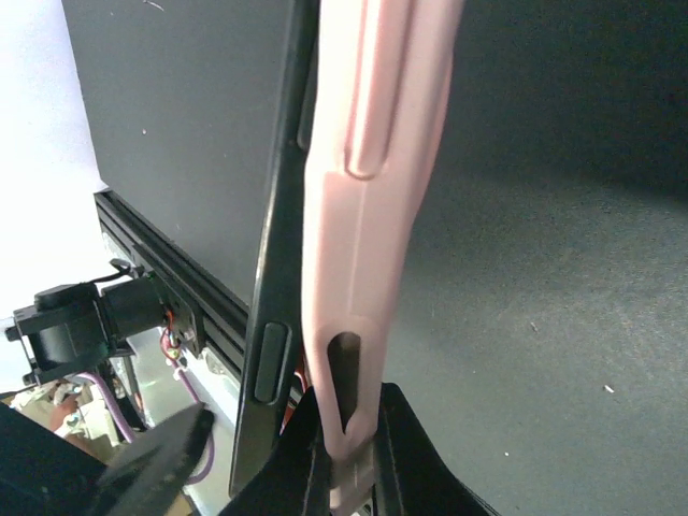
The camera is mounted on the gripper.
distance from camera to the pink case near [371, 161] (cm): 4.4
